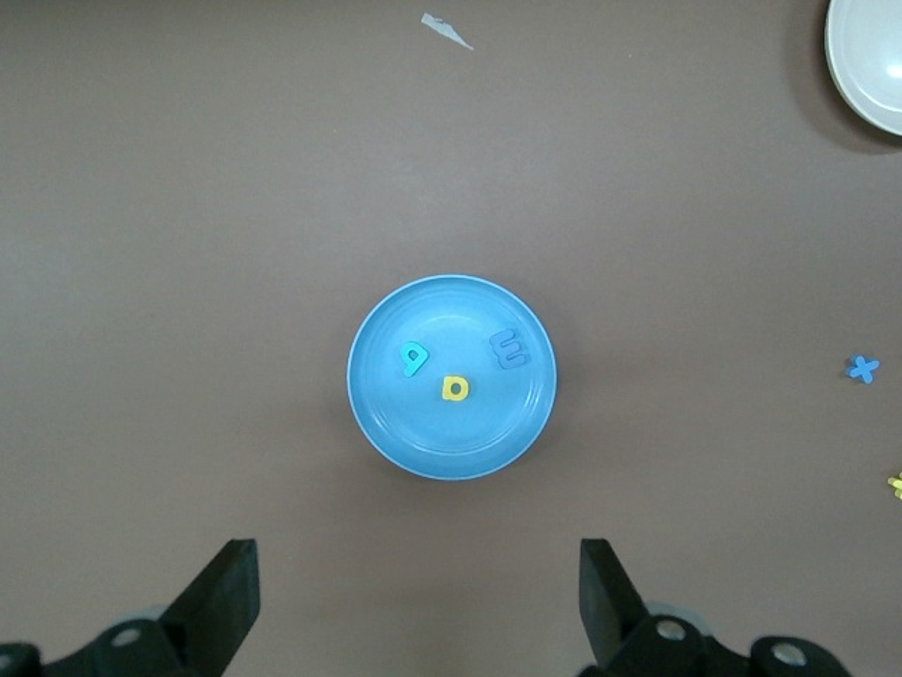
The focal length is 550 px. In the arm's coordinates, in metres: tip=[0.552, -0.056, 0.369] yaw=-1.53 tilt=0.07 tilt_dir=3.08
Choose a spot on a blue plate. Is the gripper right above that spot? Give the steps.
Blue plate: pixel (453, 370)
Where the gripper would land: (447, 348)
Gap right in the picture ≈ 0.005 m
Gap up in the picture ≈ -0.021 m
Picture right, in the arm's axes = (cos(yaw), sin(yaw)) = (cos(-1.53), sin(-1.53)) = (0.041, -0.999)
Picture up, in the arm's axes = (-sin(yaw), cos(yaw)) = (0.999, 0.041)
Move = gap right * picture right + gap up * picture up = 0.005 * (0.041, -0.999) + (-0.021) * (0.999, 0.041) = (-0.021, -0.006) m
Target = tip + move = (0.552, -0.056) + (-0.021, -0.006) = (0.531, -0.062) m
Length of the move = sqrt((-0.021)^2 + (-0.006)^2) = 0.022 m
Lined up (within 0.02 m)? 0.022 >= 0.02, so no
